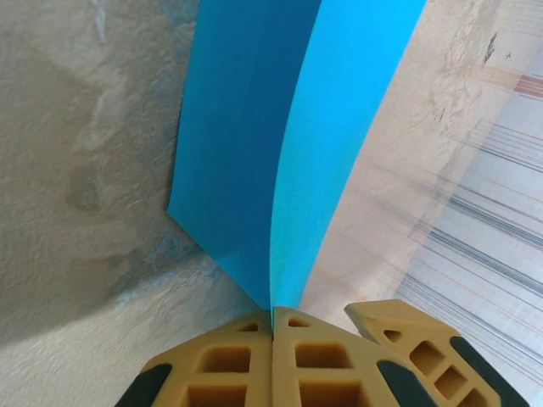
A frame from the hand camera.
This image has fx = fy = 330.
I want to touch the blue paper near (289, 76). How should I move, in my own frame, in mm? Answer in JSON. Count left and down and forward as positive.
Answer:
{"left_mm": -3, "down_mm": -66, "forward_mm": -8}
